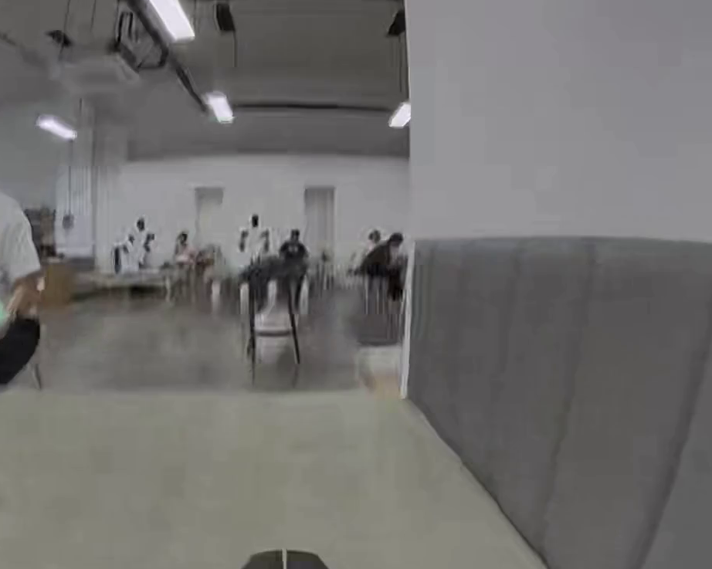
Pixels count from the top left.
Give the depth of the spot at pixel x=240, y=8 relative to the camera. 7076 mm
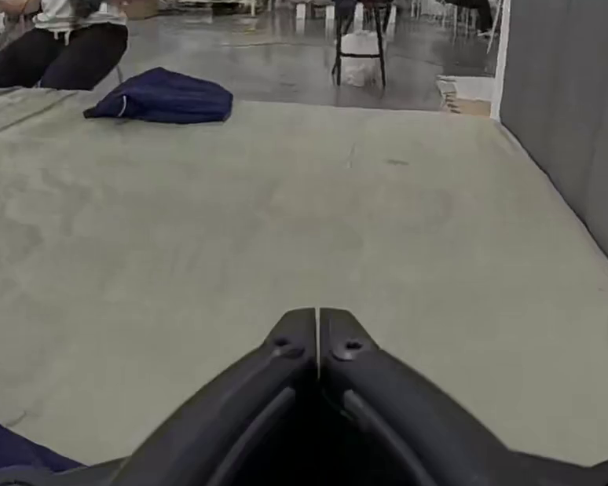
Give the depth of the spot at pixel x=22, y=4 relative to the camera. 1200 mm
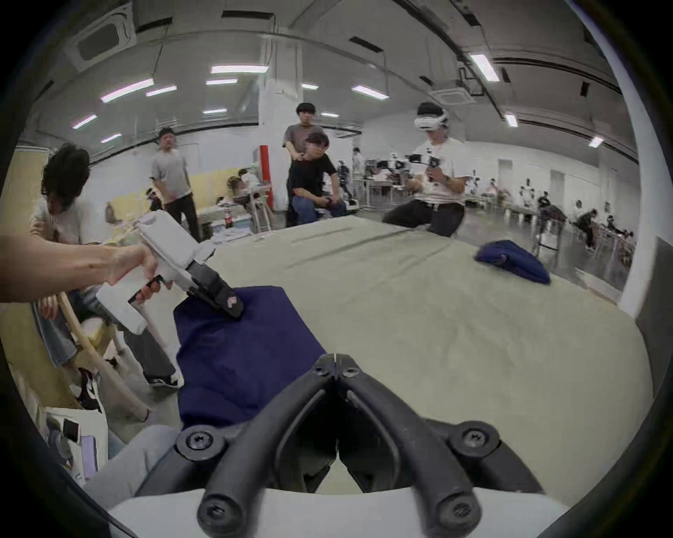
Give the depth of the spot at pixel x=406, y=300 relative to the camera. 454 mm
